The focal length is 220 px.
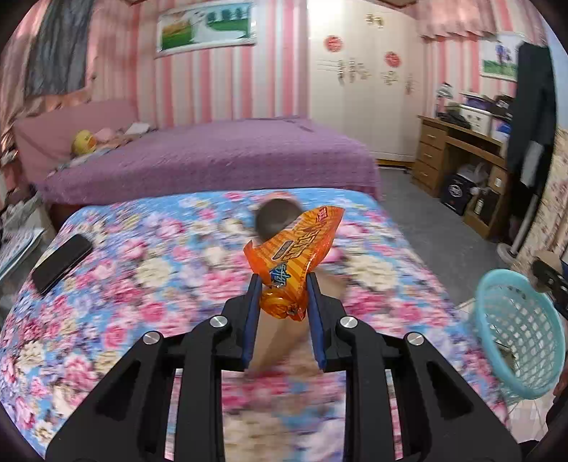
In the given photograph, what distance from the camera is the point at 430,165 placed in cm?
174.3

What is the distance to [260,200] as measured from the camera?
41.9 cm

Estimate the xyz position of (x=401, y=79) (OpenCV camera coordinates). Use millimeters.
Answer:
(1409, -1796, 1913)

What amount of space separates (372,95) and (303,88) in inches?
31.62

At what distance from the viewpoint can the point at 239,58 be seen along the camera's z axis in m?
2.105

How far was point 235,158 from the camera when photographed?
36.27 inches

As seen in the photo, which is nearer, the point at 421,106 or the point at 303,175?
the point at 303,175

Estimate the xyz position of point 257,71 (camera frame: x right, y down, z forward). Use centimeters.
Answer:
(-33.3, -197.8, 223.9)

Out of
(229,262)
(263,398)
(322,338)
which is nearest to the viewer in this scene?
(322,338)

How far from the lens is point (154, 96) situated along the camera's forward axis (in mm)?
2148

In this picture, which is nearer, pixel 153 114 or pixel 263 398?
pixel 263 398

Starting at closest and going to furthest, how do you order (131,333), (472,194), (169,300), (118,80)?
1. (131,333)
2. (169,300)
3. (472,194)
4. (118,80)

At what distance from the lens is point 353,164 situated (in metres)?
0.989

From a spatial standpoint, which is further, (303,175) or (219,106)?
(219,106)

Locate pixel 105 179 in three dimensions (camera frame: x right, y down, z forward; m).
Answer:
(-0.901, -0.253, 0.836)

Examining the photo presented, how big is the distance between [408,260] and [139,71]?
3380 mm

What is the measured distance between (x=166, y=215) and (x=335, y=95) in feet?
7.467

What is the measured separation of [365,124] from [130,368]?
2.679m

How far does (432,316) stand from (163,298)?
321 mm

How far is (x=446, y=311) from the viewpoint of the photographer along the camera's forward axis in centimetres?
20.6

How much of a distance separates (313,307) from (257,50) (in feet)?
9.929

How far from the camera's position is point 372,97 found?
2.034 meters

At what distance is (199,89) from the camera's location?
2.240 m
